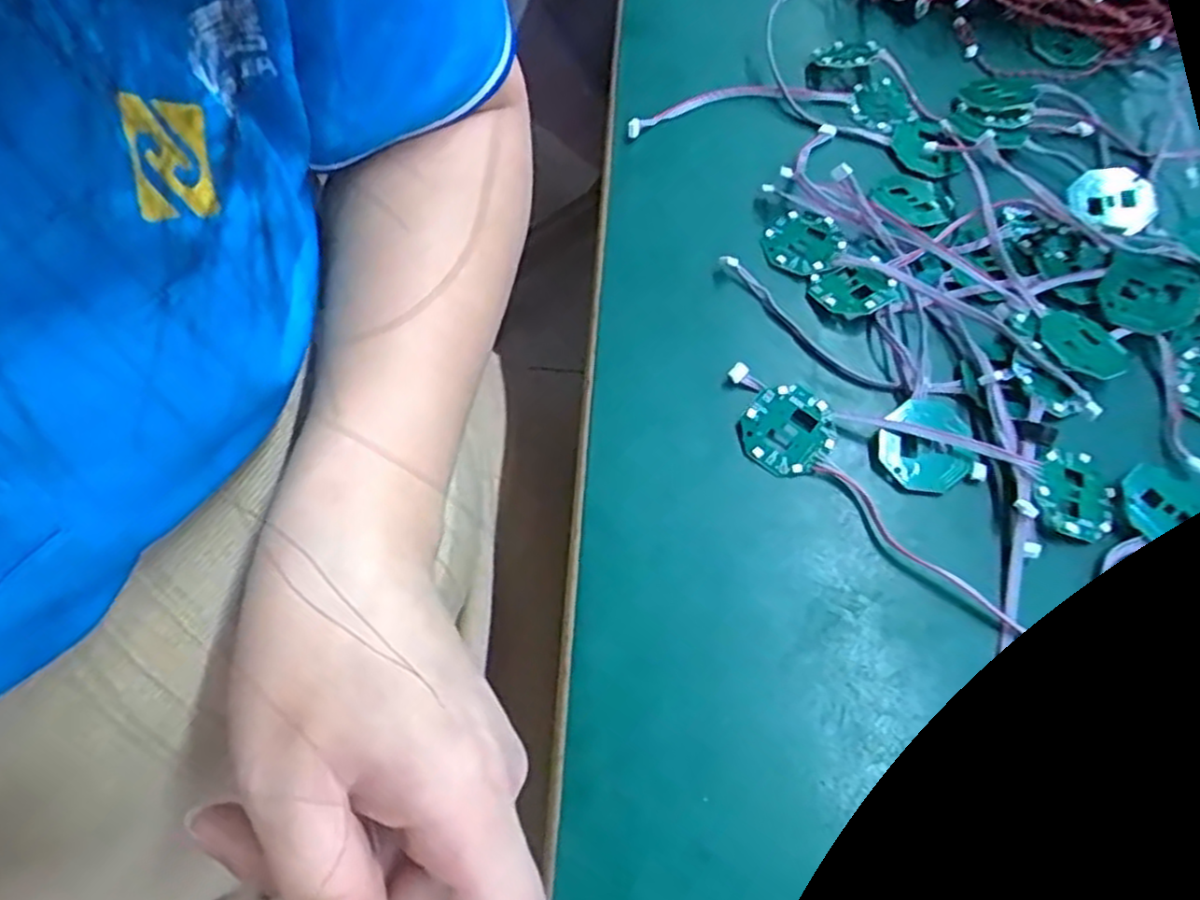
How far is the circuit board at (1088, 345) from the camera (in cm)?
29.5
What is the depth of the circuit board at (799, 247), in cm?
31.7
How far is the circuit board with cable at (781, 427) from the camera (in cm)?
28.1
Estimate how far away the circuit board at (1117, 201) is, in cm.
33.2
